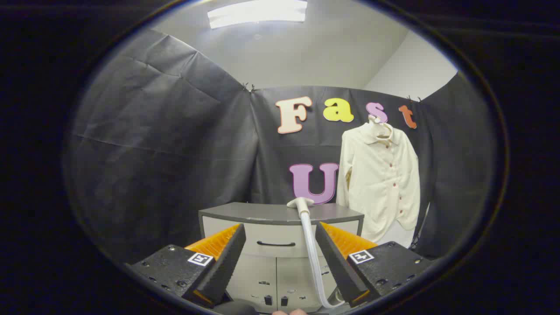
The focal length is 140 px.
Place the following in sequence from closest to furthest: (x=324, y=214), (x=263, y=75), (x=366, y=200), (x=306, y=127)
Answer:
1. (x=324, y=214)
2. (x=366, y=200)
3. (x=306, y=127)
4. (x=263, y=75)

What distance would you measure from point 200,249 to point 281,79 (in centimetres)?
278.3

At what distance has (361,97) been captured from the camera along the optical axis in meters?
1.01

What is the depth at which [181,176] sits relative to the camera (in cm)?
47.6

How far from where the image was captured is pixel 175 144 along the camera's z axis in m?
0.45

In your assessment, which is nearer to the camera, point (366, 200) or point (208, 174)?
point (366, 200)

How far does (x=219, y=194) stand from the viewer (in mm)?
640

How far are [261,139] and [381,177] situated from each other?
0.77 meters

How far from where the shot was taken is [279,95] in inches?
41.87

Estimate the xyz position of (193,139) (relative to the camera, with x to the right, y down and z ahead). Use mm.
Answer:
(-402, -119, 538)

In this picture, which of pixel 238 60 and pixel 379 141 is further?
pixel 238 60

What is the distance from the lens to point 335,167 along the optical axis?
0.89 m

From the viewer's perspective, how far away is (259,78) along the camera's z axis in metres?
2.10

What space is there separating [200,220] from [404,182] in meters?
0.86

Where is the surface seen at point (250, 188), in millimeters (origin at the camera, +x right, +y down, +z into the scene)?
(-208, 177, 851)

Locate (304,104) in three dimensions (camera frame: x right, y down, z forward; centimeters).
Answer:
(15.4, -50.5, 99.2)

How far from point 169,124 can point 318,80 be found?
2692 mm

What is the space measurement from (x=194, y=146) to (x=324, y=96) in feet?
3.41

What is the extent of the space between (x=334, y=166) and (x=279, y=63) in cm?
211.4

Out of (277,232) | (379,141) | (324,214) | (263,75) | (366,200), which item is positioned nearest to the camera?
(277,232)

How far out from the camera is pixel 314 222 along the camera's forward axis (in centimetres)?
36.4

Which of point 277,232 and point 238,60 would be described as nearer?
point 277,232

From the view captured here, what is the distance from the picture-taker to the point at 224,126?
74.3cm
